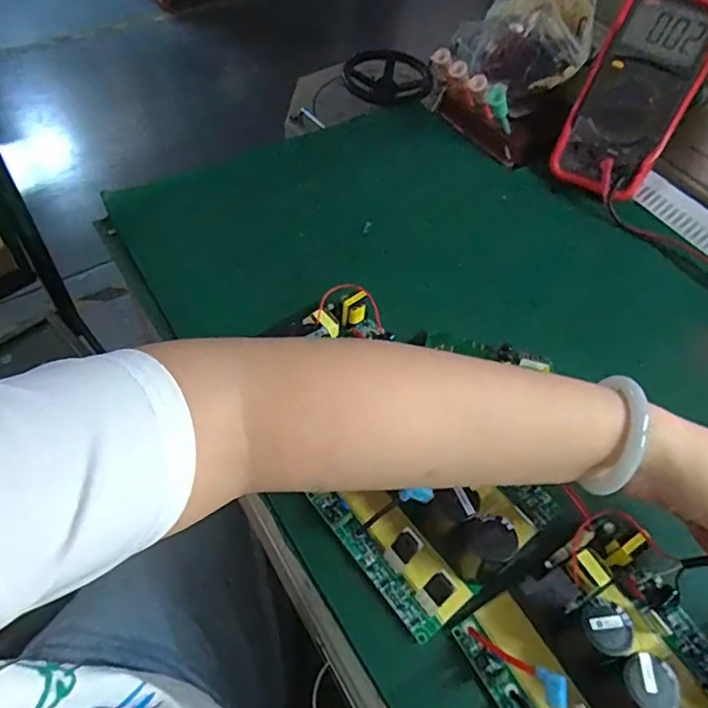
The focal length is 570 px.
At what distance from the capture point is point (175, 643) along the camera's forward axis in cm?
51.0

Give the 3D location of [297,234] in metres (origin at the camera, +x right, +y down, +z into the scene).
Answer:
(-0.061, -0.128, 0.596)

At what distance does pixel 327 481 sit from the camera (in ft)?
0.962

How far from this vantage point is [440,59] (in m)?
0.607

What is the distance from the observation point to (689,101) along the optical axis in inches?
21.20

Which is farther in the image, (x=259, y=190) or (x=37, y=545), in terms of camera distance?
(x=259, y=190)

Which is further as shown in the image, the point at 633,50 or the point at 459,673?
the point at 633,50

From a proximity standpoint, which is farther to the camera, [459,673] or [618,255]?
[618,255]

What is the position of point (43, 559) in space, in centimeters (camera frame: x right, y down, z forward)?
(-10.9, 7.2, 20.1)

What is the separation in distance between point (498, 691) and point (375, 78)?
999mm

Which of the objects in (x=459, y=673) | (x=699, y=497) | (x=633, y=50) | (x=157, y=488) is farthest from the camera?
(x=633, y=50)

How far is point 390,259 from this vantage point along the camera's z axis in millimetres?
620

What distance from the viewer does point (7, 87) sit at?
2.261 m

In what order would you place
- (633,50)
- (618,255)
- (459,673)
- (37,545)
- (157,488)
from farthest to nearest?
(618,255) → (633,50) → (459,673) → (157,488) → (37,545)

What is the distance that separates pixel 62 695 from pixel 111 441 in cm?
10.0

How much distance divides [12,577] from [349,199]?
0.481 meters

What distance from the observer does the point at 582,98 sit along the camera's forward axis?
0.572 m

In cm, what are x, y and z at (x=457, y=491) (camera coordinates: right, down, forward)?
(6.4, 8.5, 35.9)

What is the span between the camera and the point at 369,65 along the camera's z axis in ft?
3.335

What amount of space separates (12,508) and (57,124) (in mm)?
2539

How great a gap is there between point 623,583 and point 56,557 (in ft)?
1.141

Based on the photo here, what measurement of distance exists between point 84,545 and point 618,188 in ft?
1.886

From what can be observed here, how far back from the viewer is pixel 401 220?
0.595 m
